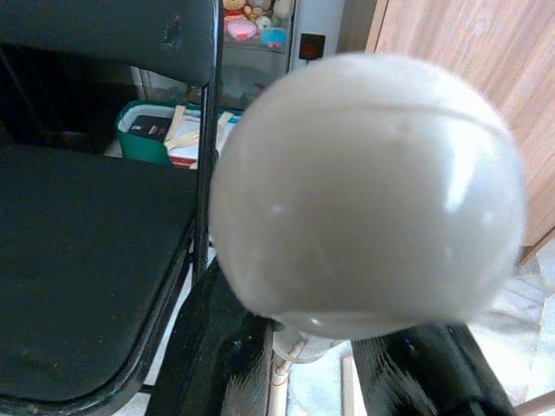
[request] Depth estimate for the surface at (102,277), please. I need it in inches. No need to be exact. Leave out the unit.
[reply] 17
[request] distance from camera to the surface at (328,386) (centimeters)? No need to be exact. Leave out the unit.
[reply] 75
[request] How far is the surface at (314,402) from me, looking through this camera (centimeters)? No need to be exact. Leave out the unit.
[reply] 73
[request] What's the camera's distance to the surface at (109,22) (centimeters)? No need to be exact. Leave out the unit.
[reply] 40
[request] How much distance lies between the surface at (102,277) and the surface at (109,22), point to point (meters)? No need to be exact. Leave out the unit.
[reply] 0.30
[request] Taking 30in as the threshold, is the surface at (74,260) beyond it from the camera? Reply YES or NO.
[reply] NO
